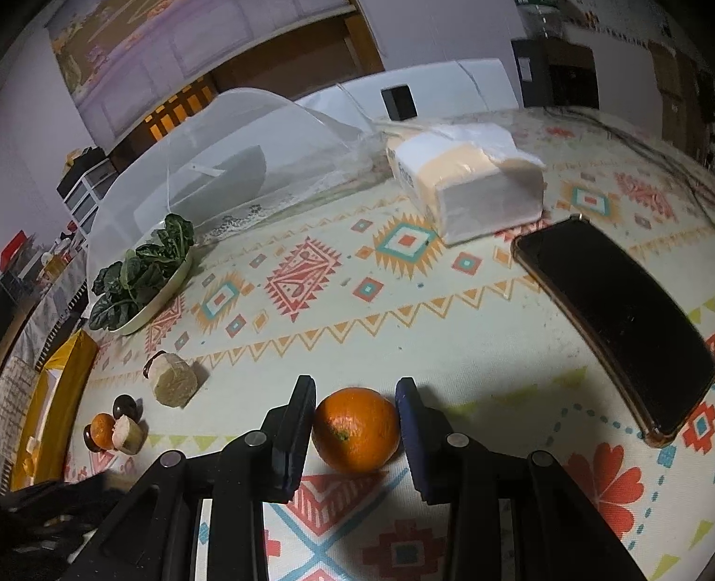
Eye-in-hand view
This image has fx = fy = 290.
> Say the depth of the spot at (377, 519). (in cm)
~9.5 cm
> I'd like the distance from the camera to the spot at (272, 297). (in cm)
~23.2 cm
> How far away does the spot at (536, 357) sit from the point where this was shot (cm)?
~12.4 cm
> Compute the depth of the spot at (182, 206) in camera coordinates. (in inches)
~13.2 in
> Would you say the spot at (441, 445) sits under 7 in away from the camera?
yes
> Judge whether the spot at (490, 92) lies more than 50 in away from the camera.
no
